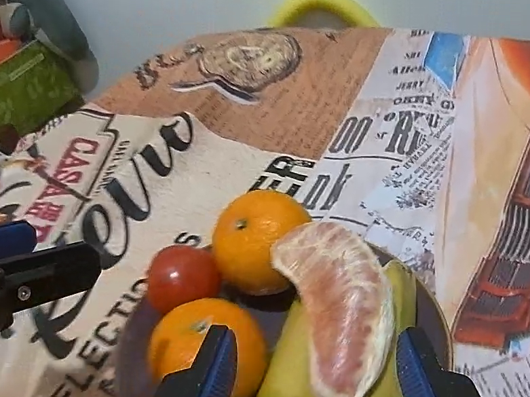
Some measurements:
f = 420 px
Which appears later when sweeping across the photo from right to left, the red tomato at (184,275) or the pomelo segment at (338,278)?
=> the red tomato
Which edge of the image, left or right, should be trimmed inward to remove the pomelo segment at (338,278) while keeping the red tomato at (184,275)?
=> right
